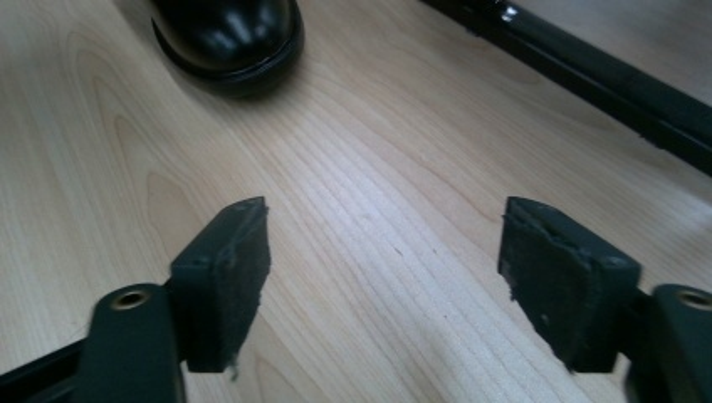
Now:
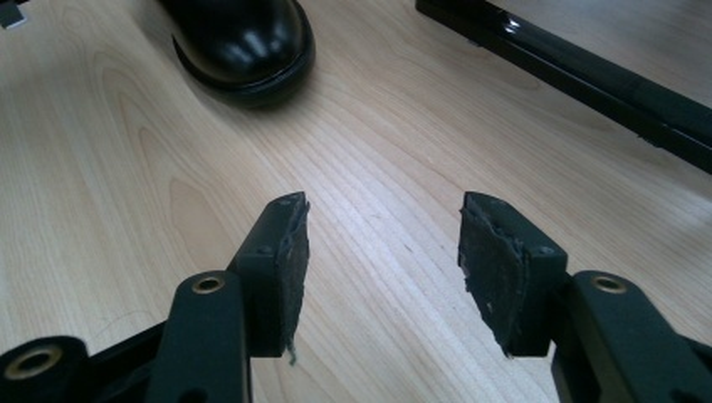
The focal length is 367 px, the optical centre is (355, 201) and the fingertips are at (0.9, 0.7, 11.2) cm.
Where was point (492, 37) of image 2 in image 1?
[491, 27]
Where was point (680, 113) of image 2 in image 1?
[684, 112]
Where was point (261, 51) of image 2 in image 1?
[245, 36]
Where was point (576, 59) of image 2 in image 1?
[578, 53]
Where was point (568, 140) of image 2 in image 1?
[567, 138]
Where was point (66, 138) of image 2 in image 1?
[35, 125]
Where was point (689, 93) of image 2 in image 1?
[693, 91]
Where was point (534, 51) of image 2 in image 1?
[534, 42]
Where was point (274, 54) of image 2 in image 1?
[259, 40]
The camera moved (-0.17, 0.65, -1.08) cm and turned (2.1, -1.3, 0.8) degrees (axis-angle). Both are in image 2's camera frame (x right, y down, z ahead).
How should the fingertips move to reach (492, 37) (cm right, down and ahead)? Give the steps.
In image 1: (491, 27)
Lens distortion: small
With the camera's turn undone = (491, 27) rotated by (-2.1, 1.3, -0.8) degrees = (496, 40)
Parallax in x = 496 - 492 = 4 px, too small to triangulate
Estimated depth ≈ 25.3 cm
Right of the camera ≈ 9.6 cm
Down from the camera ≈ -11.4 cm
From the fingertips = (right, down, depth) - fingertips = (9.6, -11.4, 25.3) - (0.9, 0.7, 11.2) = (8.7, -12.1, 14.1) cm
Is that point where the fingertips would close? no
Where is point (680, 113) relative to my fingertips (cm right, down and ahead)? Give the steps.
In image 1: (684, 112)
Lens distortion: small
With the camera's turn undone = (684, 112) rotated by (-2.1, 1.3, -0.8) degrees = (695, 120)
Parallax in x = 695 - 680 = 15 px
Pixels from centre = 695 - 355 = 340 px
Depth = (focal length × move right - pixels from centre × move ahead) / parallax = (367 × (-0.17) - 340 × (-1.08)) / 15 = (-62.39 - (-367.2)) / 15 = 304.81 / 15 = 20.3 cm
Right of the camera ≈ 18.2 cm
Down from the camera ≈ -4.9 cm
From the fingertips = (right, down, depth) - fingertips = (18.2, -4.9, 20.3) - (0.9, 0.7, 11.2) = (17.3, -5.6, 9.1) cm
Is that point where the fingertips would close? no
